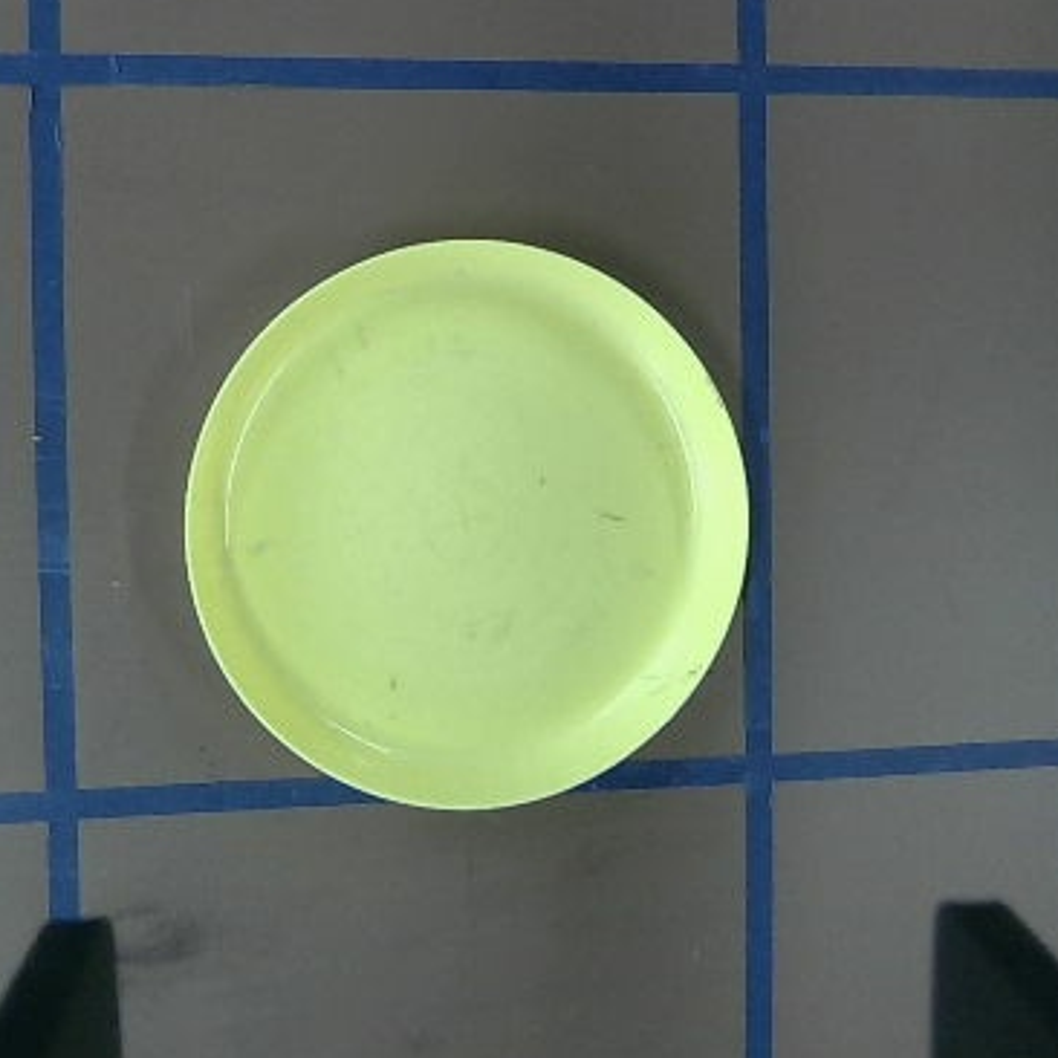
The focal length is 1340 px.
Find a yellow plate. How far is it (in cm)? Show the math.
Location: (469, 515)
Edge pixels: (465, 241), (465, 807)
Span in pixels = 807 - 241 = 566 px
Physical span: about 18.6 cm
Depth = focal length * physical span / span in pixels = 1340 * 18.6 / 566 = 44.0 cm
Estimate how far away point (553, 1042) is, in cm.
46.3
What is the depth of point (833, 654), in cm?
47.0
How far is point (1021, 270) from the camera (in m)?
0.472
